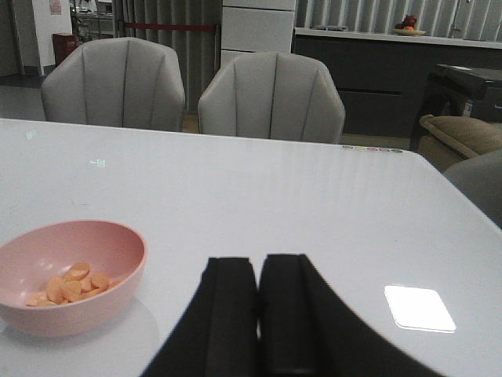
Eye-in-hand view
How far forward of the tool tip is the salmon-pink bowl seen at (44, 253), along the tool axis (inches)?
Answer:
around 8.9 in
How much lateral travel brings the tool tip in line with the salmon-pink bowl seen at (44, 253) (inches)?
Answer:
left: 7.9 in
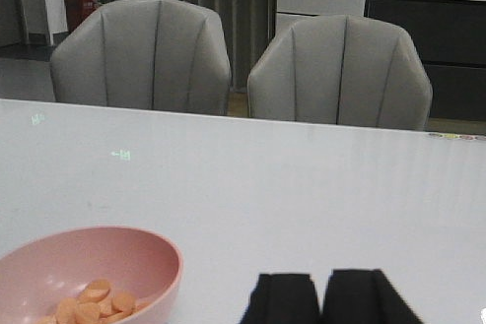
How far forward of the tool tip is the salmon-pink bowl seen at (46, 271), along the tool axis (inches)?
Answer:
around 8.7 in
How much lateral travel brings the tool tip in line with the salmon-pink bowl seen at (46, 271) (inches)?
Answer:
left: 8.0 in
